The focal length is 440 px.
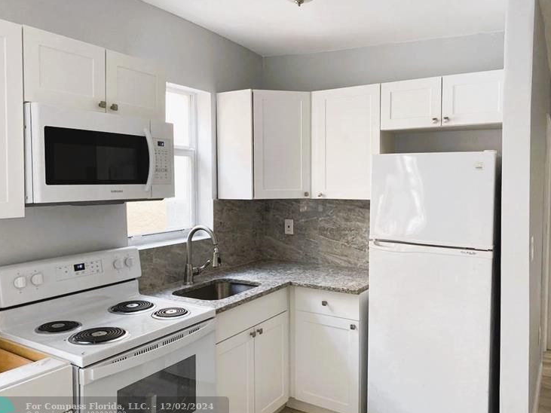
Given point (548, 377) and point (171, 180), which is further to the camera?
point (548, 377)

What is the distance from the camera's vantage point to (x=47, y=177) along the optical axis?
1.72m

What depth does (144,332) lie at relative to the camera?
1815 millimetres

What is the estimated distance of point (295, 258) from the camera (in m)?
3.50

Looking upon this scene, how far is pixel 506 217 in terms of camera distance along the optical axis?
2099mm

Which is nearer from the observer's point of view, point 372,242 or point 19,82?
point 19,82

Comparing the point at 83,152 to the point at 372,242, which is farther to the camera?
the point at 372,242

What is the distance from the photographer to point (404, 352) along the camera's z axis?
2408 mm

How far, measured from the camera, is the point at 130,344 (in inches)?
67.7

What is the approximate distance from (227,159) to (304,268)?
3.15 feet

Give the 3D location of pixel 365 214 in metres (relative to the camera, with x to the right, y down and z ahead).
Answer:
(0.66, 0.06, 3.21)

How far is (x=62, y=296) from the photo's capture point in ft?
6.67

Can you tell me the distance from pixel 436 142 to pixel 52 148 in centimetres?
240

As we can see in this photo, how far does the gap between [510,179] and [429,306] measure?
76 centimetres

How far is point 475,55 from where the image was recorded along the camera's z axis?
2909mm

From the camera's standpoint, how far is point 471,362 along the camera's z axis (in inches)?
87.1

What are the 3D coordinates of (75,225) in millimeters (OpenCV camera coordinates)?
(-974, 93, 2183)

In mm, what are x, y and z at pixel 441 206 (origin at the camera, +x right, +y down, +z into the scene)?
(856, 2, 2262)

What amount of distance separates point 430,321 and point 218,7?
2097 mm

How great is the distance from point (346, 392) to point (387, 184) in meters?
1.27

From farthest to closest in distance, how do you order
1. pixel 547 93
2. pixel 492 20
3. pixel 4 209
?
pixel 547 93 → pixel 492 20 → pixel 4 209

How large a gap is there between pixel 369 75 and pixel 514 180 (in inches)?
59.5

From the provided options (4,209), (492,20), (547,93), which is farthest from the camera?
(547,93)
